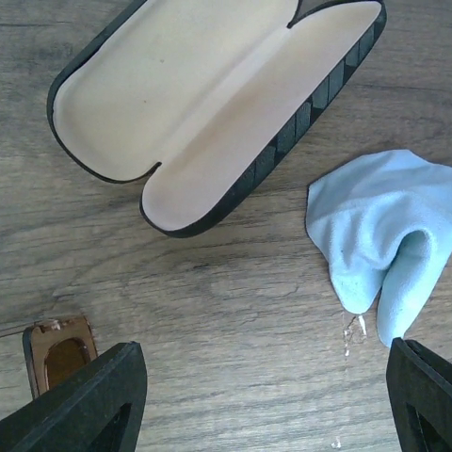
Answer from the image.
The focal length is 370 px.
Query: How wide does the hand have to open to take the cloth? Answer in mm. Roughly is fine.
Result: approximately 80 millimeters
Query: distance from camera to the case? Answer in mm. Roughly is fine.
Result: approximately 199 millimeters
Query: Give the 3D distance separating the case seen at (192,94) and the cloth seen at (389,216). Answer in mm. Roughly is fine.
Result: approximately 121 millimeters
